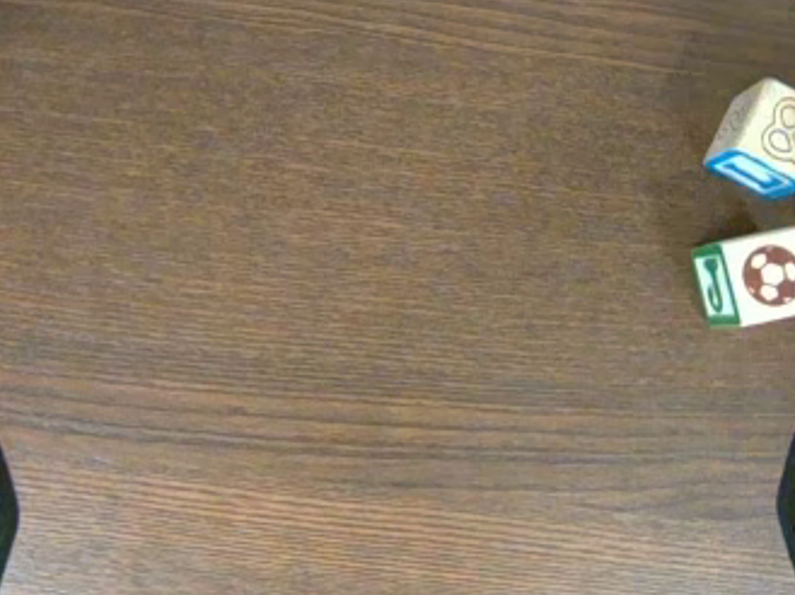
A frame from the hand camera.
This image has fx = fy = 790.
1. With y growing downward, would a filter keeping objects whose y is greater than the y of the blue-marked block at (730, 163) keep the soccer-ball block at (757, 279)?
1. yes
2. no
1
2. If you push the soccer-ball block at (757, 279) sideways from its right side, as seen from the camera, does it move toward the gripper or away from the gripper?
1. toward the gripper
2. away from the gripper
1
